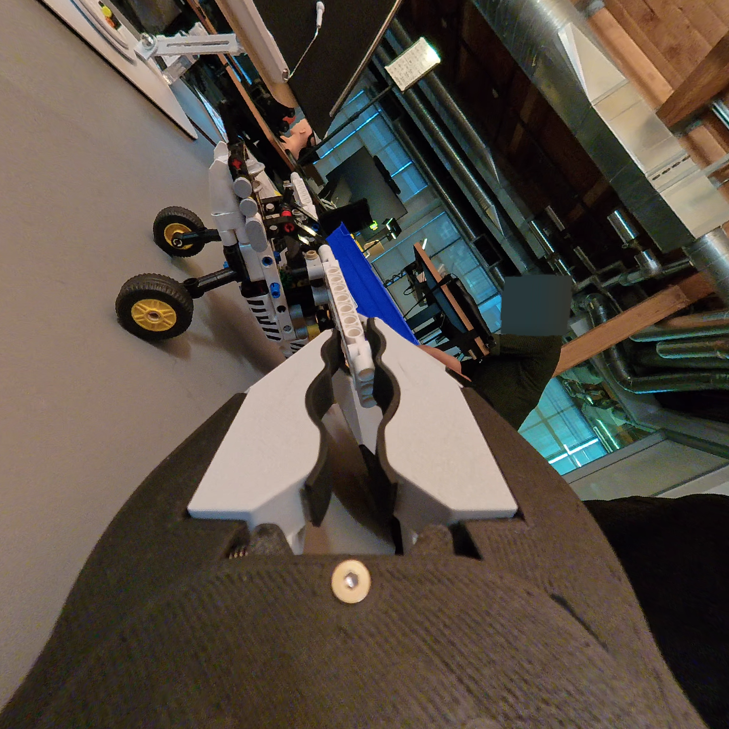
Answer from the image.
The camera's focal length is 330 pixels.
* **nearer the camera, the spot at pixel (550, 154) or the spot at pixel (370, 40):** the spot at pixel (370, 40)
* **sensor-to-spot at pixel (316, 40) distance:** 0.40 m
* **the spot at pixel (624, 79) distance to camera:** 2.21 m
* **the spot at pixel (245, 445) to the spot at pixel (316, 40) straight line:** 0.54 m
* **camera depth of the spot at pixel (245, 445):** 0.08 m
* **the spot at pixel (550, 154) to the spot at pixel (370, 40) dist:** 4.43 m
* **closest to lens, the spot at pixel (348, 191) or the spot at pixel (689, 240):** the spot at pixel (689, 240)
